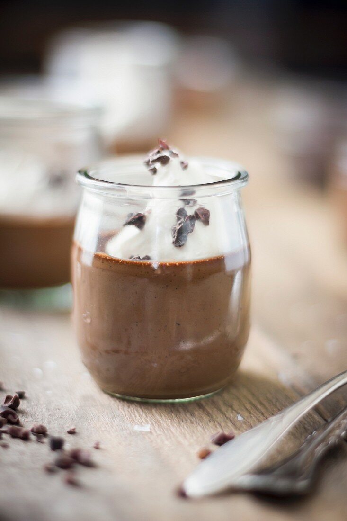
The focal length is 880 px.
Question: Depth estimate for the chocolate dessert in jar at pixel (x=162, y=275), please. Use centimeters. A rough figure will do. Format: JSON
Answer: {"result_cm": 31}

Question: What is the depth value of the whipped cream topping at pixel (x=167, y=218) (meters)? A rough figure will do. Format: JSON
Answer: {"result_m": 0.31}

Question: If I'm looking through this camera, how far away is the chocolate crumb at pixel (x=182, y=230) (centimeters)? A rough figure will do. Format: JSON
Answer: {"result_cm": 31}

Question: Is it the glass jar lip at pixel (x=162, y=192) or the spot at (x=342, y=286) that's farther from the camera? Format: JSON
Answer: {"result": "spot at (x=342, y=286)"}

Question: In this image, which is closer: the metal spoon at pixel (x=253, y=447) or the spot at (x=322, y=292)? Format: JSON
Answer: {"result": "metal spoon at pixel (x=253, y=447)"}

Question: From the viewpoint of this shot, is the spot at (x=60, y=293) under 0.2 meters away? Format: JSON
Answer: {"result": false}

